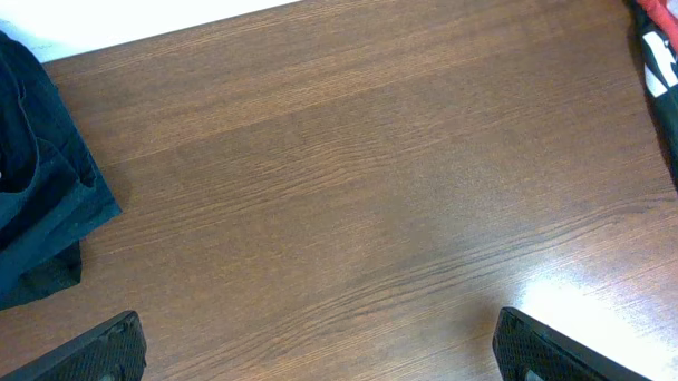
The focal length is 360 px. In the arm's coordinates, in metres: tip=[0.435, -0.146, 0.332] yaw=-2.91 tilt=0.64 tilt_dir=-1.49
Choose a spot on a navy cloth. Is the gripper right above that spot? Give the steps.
Navy cloth: pixel (39, 201)
Going straight down, the gripper lands at: (290, 279)
Offset right in the image ~ -0.260 m
Offset up in the image ~ 0.080 m
Image right, in the arm's axes = (cos(yaw), sin(yaw)) = (cos(-2.91), sin(-2.91)) = (-0.973, -0.230)
Image up, in the arm's axes = (-sin(yaw), cos(yaw)) = (0.230, -0.973)
Move = offset right * image right + offset up * image up = -0.260 * (-0.973, -0.230) + 0.080 * (0.230, -0.973) = (0.271, -0.018) m
Target = tip + move = (0.435, -0.146) + (0.271, -0.018) = (0.706, -0.164) m
Length of the move = sqrt(0.271**2 + (-0.018)**2) = 0.272 m
Lined up (within 0.02 m)? 0.272 >= 0.02, so no
